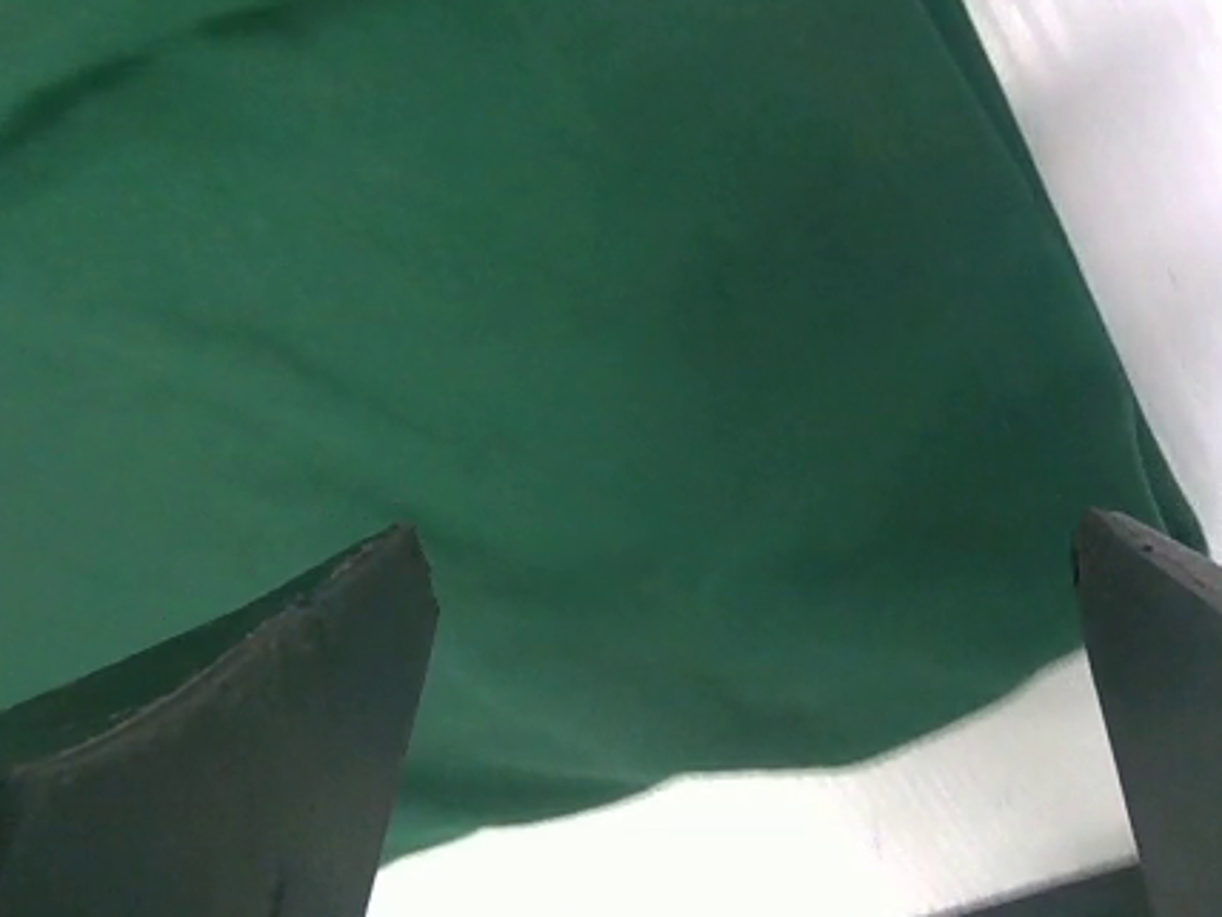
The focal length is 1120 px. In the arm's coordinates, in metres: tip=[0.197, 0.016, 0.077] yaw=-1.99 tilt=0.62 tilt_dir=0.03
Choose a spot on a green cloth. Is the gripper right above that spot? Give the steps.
Green cloth: at (458, 121)
Where the gripper would land: (861, 390)
Error right in the image ≈ -0.081 m
Error up in the image ≈ 0.047 m
Image right, in the arm's axes = (cos(yaw), sin(yaw)) = (cos(-1.99), sin(-1.99)) = (-0.407, -0.913)
Image up, in the arm's axes = (-sin(yaw), cos(yaw)) = (0.913, -0.407)
Move = error right * image right + error up * image up = -0.081 * (-0.407, -0.913) + 0.047 * (0.913, -0.407) = (0.076, 0.055) m
New position = tip + move = (0.197, 0.016) + (0.076, 0.055) = (0.273, 0.071) m
Length of the move = sqrt(0.076^2 + 0.055^2) = 0.094 m
Lined up (within 0.02 m)? 0.094 >= 0.02, so no
